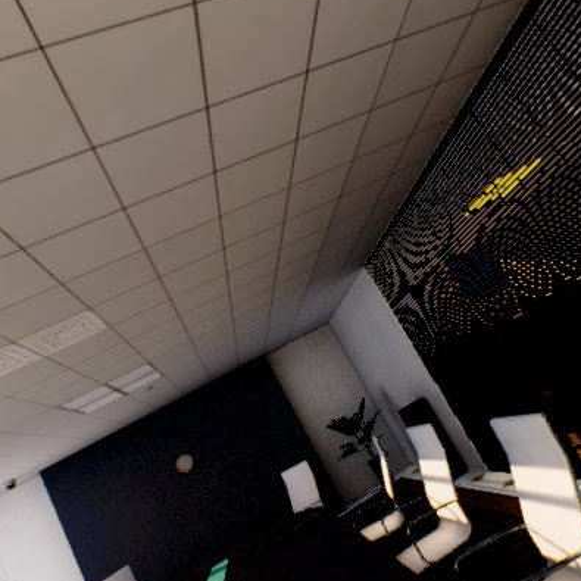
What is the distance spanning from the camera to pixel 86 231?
97.3 inches

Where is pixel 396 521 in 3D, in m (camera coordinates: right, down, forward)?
(0.97, 2.11, 4.15)

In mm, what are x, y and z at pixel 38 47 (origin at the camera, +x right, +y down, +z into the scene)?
(-757, -732, 1509)

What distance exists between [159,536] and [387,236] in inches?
233

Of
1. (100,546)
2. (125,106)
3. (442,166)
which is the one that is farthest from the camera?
(100,546)

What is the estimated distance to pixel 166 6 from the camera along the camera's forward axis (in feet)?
5.21

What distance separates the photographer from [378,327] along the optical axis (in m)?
6.72

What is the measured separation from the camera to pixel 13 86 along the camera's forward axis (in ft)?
5.19

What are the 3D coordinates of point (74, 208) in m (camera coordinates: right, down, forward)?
(-0.99, -0.37, 2.26)

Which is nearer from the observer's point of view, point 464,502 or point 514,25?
point 514,25

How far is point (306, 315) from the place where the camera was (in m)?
7.30

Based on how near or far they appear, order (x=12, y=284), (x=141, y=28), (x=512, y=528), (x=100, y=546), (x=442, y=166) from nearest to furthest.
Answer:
1. (x=141, y=28)
2. (x=512, y=528)
3. (x=12, y=284)
4. (x=442, y=166)
5. (x=100, y=546)

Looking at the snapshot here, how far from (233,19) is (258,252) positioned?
2.25 metres

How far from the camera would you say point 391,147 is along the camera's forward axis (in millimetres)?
3397

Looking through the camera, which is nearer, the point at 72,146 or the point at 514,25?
the point at 72,146

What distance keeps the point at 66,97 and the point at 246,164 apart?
1.08m

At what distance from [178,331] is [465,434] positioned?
368 cm

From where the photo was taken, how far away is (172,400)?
8.02 meters

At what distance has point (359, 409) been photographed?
7803mm

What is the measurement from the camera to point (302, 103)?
241 centimetres

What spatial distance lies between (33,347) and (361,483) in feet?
20.9

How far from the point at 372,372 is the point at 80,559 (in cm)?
541

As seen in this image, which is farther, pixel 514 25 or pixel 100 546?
pixel 100 546
